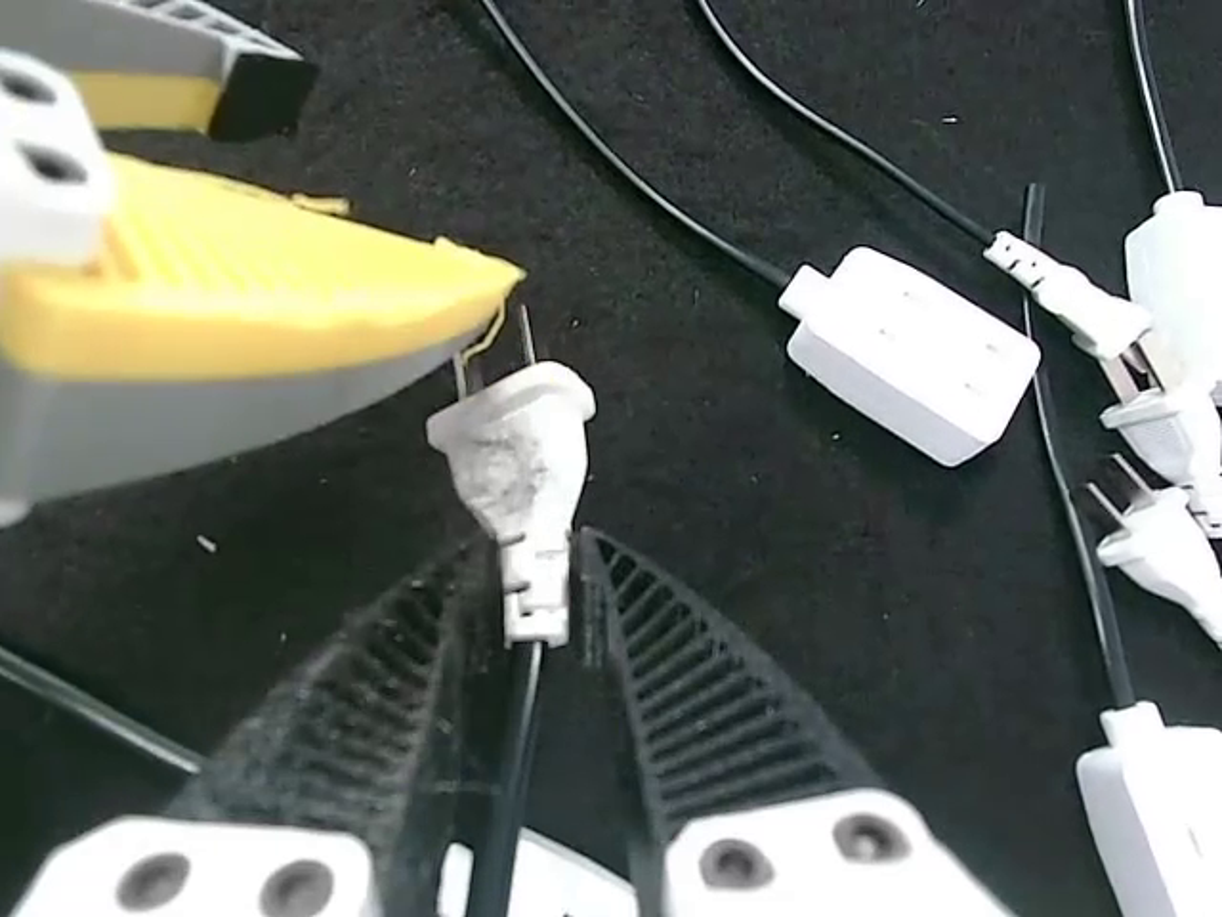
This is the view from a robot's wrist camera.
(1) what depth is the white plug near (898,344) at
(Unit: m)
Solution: Depth: 0.189 m.
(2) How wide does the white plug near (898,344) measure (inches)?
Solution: Close to 1.3 in.
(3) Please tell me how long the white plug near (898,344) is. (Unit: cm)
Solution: I make the white plug near (898,344) about 5.5 cm.
